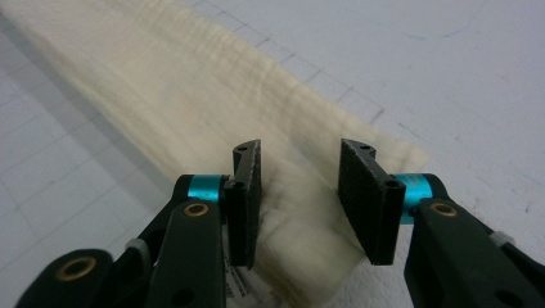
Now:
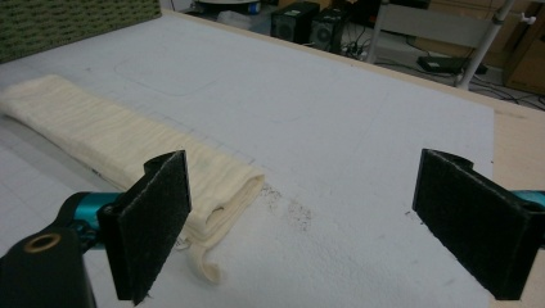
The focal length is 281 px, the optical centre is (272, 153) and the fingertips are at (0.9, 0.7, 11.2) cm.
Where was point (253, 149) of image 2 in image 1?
[380, 88]
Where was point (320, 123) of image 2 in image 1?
[500, 49]
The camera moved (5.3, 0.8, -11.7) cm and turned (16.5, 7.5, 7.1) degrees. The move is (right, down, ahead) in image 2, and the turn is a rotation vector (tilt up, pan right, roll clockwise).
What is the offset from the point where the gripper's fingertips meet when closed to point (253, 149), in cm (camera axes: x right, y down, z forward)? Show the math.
In image 1: (380, 88)
Lens distortion: small
With the camera's turn undone = (380, 88) rotated by (-16.5, -7.5, -7.1) degrees = (334, 161)
Shift in x = 334 - 253 = 81 px
Pixels from centre = 334 - 272 = 62 px
Depth = (focal length · move right - pixels from centre · move ahead) / shift = (281 · 5.3 - 62 · (-11.7)) / 81 = (1489.3 - (-725.4)) / 81 = 2214.7 / 81 = 27.3 cm
Right of the camera = (x - centre x) · depth / focal length = (253 - 272) · 27.3 / 281 = -1.8 cm
Down from the camera = (y - centre y) · depth / focal length = (149 - 153) · 27.3 / 281 = -0.4 cm
From the fingertips = (right, down, depth) - fingertips = (-1.8, -0.4, 27.3) - (0.9, 0.7, 11.2) = (-2.7, -1.1, 16.1) cm
Would closing now pinch that exact spot? no
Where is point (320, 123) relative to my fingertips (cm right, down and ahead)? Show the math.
In image 1: (500, 49)
Lens distortion: small
With the camera's turn undone = (500, 49) rotated by (-16.5, -7.5, -7.1) degrees = (425, 118)
Shift in x = 425 - 320 = 105 px
Pixels from centre = 425 - 272 = 153 px
Depth = (focal length · move right - pixels from centre · move ahead) / shift = (281 · 5.3 - 153 · (-11.7)) / 105 = (1489.3 - (-1790.1)) / 105 = 3279.4 / 105 = 31.2 cm
Right of the camera = (x - centre x) · depth / focal length = (320 - 272) · 31.2 / 281 = 5.3 cm
Down from the camera = (y - centre y) · depth / focal length = (123 - 153) · 31.2 / 281 = -3.3 cm
From the fingertips = (right, down, depth) - fingertips = (5.3, -3.3, 31.2) - (0.9, 0.7, 11.2) = (4.4, -4.0, 20.0) cm
Would closing now pinch that exact spot? no
